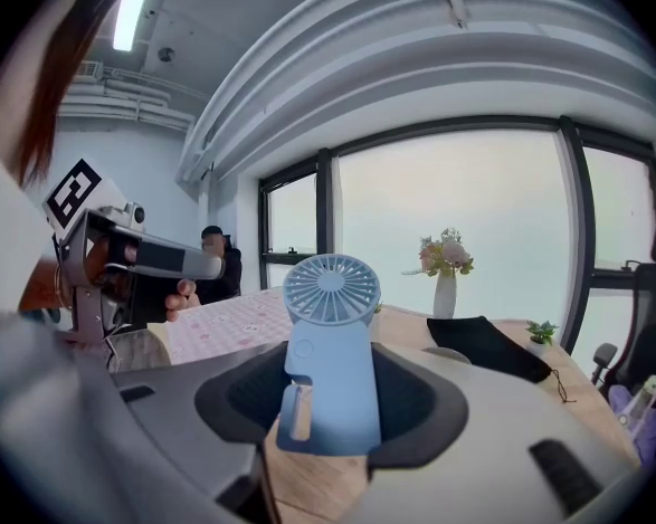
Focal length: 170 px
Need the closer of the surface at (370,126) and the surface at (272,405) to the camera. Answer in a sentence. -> That's the surface at (272,405).
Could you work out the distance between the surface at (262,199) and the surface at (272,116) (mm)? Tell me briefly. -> Around 916 mm.
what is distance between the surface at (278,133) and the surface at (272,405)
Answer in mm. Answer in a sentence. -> It's about 1567 mm.
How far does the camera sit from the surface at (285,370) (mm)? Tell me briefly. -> Depth: 81 mm.
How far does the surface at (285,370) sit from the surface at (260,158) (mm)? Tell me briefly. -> Somewhere around 1665 mm.
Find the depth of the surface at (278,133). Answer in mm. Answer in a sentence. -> That's 1130 mm.
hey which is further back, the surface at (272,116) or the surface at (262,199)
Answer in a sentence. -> The surface at (262,199) is more distant.
